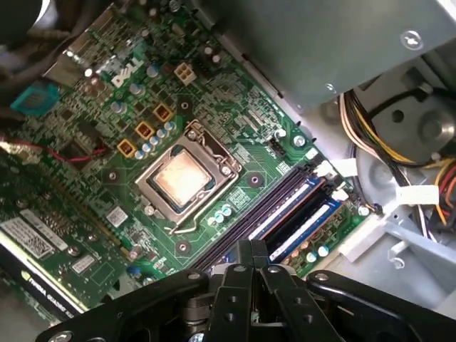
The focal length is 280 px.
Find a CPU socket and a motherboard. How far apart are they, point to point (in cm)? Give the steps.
CPU socket: pixel (197, 169), depth: about 20.5 cm
Motherboard: pixel (164, 159), depth: about 20.5 cm
Offset across the image: about 2.5 cm
Depth offset = 20.5 - 20.5 = 0.0 cm
Straight-line distance = sqrt(offset across the image^2 + depth offset^2) = sqrt(2.5^2 + 0.0^2) = 2.5 cm
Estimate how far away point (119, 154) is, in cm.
20.9
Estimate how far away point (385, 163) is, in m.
0.21
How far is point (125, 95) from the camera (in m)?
0.21
